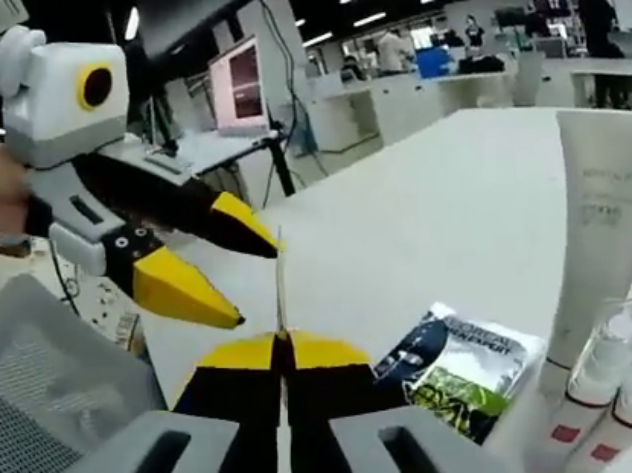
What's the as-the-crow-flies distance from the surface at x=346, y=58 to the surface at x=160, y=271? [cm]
My estimate is 569.1 centimeters.
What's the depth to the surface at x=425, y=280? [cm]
It's roughly 33.9 centimeters from the lens.
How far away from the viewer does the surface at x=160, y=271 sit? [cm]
Maybe 12.1 centimeters.
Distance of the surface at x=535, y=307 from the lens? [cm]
The surface at x=535, y=307 sits about 24.5 centimeters away.
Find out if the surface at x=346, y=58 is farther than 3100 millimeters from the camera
yep
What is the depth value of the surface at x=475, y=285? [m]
Maybe 0.304 meters.
